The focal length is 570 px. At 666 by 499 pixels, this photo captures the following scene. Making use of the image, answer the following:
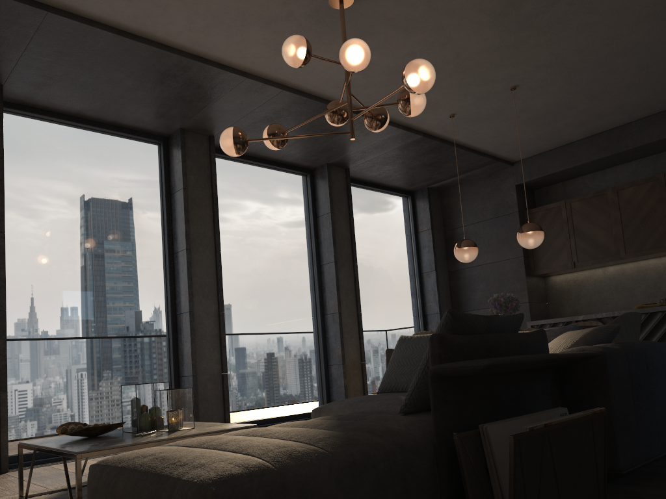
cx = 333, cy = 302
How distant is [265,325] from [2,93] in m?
3.21

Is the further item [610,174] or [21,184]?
[610,174]

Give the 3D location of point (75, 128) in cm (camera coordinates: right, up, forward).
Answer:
(-234, 157, 520)

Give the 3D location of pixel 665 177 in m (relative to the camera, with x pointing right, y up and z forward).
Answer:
(3.65, 1.38, 6.31)

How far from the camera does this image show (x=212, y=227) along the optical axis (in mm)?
5722

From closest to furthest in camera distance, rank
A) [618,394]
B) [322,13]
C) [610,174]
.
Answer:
[618,394]
[322,13]
[610,174]

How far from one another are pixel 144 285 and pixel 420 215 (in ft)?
14.0

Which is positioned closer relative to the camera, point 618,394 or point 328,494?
point 328,494

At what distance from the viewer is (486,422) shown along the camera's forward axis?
6.95ft

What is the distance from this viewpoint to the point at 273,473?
155cm

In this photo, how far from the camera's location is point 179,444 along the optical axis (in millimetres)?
2006

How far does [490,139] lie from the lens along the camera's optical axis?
6652mm

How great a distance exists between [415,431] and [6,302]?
3657mm

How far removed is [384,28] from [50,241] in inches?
128

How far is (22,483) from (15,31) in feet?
9.72

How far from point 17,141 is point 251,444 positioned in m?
4.30

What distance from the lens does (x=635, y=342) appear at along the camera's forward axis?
9.21ft

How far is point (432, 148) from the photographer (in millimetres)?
6662

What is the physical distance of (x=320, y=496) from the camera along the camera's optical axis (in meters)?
1.61

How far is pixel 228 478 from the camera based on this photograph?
1.48 metres

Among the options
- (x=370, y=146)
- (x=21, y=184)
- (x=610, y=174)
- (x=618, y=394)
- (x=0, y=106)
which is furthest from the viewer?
(x=610, y=174)

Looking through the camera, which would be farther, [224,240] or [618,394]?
[224,240]

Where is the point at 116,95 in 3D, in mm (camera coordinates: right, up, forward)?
(-1834, 1752, 4858)
